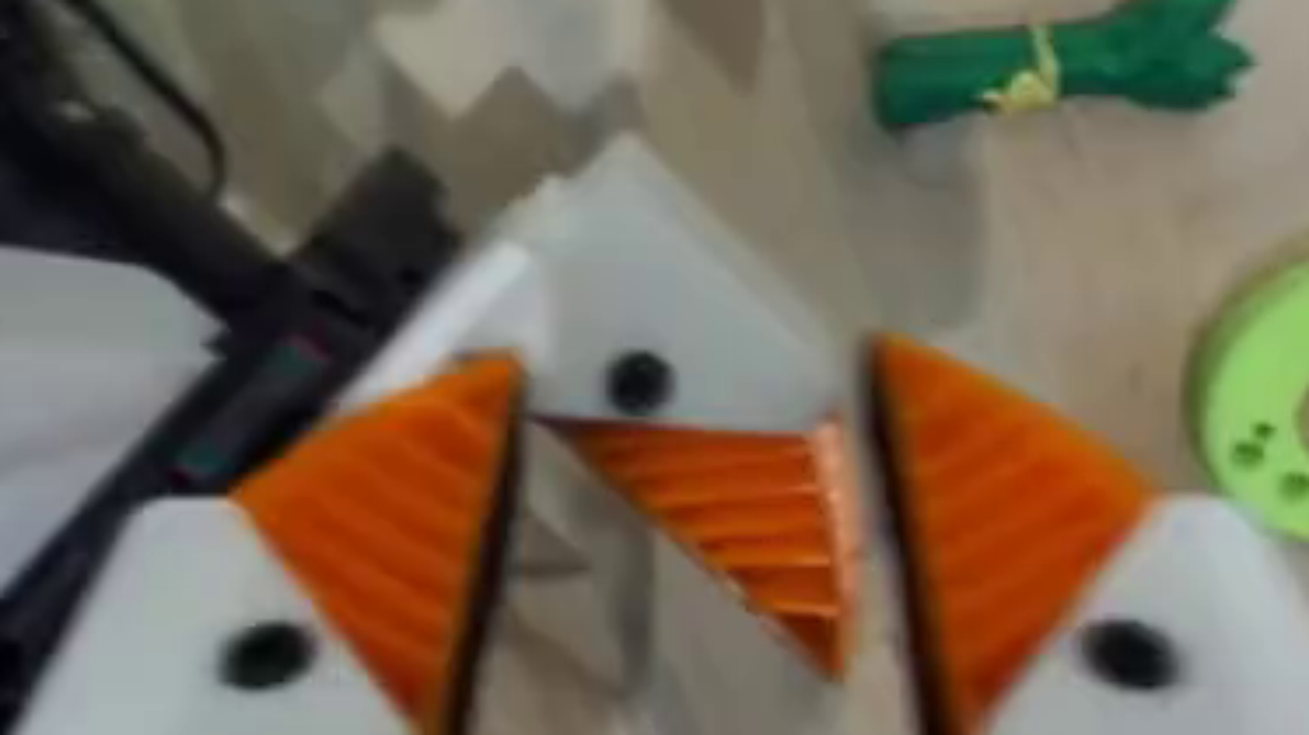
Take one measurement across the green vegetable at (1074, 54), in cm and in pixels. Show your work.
Real span ≈ 9.5 cm
Endpoints: (873, 68), (1240, 43)
Apparent span = √((1240 - 873)² + (68 - 43)²) = 368 px
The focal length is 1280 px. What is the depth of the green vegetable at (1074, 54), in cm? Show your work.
Depth = focal length · real span / apparent span = 1280 · 9.5 / 368 = 33.0 cm
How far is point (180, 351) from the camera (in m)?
0.190
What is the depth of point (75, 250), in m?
0.203
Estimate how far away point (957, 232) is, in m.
0.381
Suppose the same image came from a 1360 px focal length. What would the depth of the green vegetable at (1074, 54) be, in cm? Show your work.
Depth = focal length · real span / apparent span = 1360 · 9.5 / 368 = 35.1 cm
